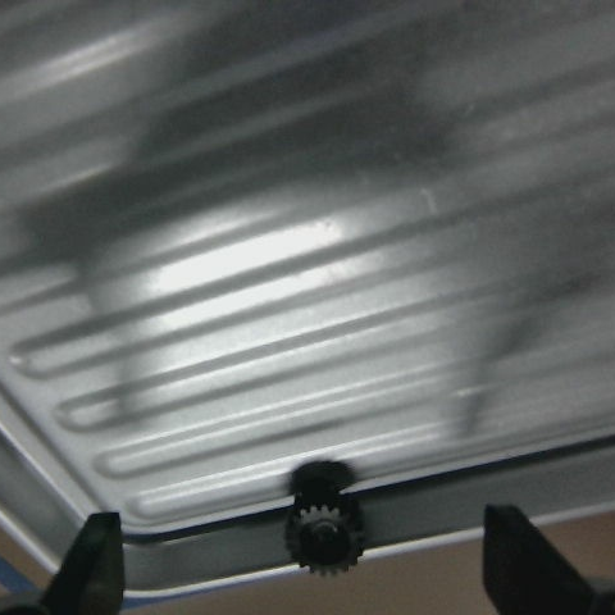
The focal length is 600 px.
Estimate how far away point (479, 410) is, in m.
0.152
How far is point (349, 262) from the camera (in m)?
0.124
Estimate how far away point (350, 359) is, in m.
0.140
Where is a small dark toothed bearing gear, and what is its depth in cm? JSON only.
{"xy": [324, 524], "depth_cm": 15.6}
